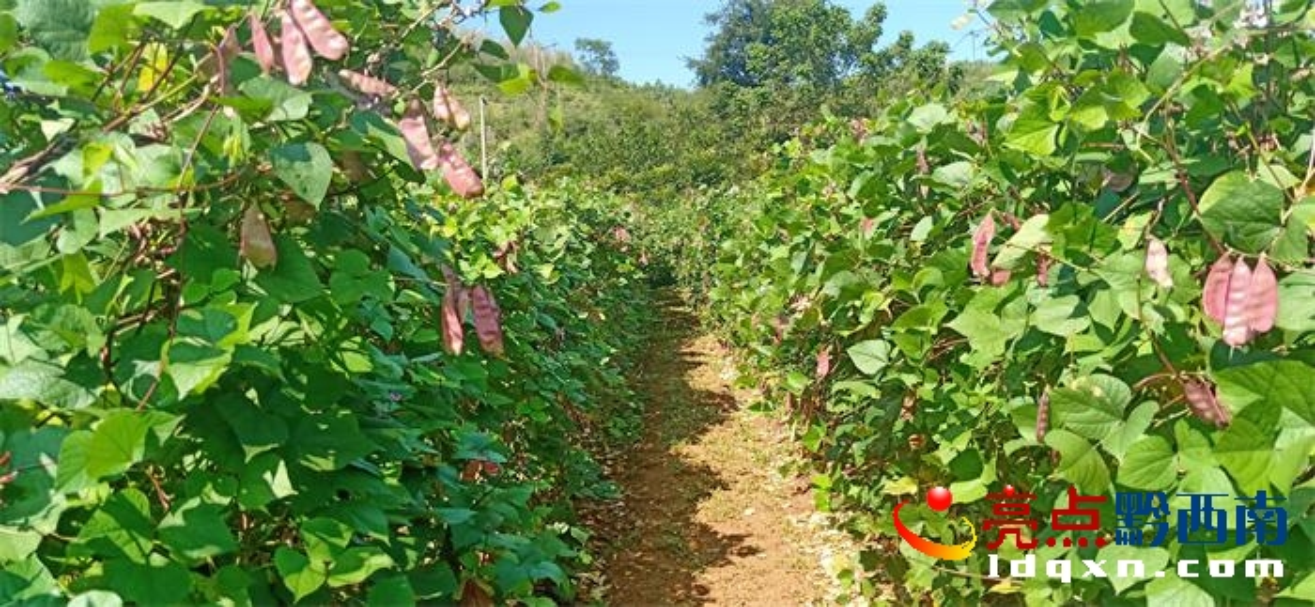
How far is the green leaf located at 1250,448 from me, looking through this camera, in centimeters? 123.3 cm
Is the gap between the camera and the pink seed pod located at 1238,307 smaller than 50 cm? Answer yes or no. no
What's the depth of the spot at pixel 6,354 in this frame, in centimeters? 121.5 cm
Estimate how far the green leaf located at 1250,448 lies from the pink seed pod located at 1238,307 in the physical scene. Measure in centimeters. 13.9 cm
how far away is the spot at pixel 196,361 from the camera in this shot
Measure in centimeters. 114.9 cm
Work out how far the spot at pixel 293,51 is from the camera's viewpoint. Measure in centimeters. 113.9 cm
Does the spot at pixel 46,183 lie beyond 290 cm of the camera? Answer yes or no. no
